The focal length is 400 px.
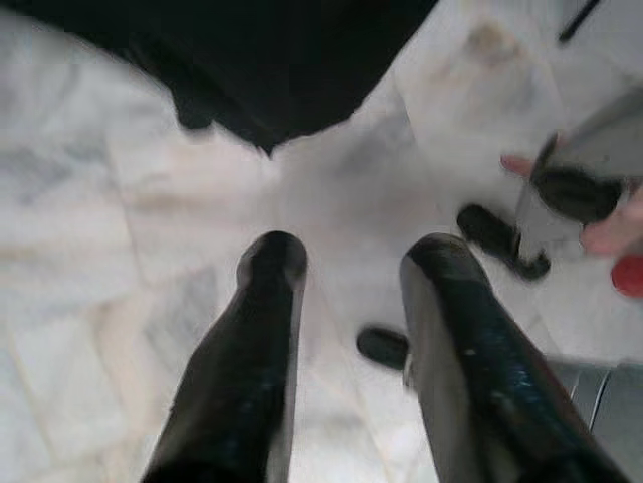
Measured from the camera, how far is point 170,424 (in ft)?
0.212

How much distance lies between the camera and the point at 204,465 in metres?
0.057

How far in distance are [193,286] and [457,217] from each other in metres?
0.497

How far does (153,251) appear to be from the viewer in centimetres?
74.1

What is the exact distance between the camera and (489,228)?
0.701 meters

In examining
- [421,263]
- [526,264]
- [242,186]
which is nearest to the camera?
[421,263]

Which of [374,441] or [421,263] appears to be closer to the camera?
[421,263]

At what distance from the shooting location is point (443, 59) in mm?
791

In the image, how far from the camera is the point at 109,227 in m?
0.752

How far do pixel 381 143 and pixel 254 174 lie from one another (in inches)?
9.63

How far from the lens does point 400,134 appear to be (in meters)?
0.763

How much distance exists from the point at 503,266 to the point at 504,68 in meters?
0.400

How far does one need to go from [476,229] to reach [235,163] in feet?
1.493

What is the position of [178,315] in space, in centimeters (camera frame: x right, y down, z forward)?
(-25.7, 13.0, 72.3)

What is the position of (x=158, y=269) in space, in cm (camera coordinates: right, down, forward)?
(-29.8, 4.8, 73.5)

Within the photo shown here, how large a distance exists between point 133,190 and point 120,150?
3.64 inches

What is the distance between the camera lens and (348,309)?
71.7cm

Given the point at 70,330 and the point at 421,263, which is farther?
the point at 70,330

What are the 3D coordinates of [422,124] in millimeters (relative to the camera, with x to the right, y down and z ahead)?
(192, -226, 767)

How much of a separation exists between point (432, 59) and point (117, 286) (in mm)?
738

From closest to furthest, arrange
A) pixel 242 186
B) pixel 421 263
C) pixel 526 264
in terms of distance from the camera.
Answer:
pixel 421 263, pixel 526 264, pixel 242 186

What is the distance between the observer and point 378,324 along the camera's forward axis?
71.2 centimetres

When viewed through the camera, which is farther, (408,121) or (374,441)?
(408,121)
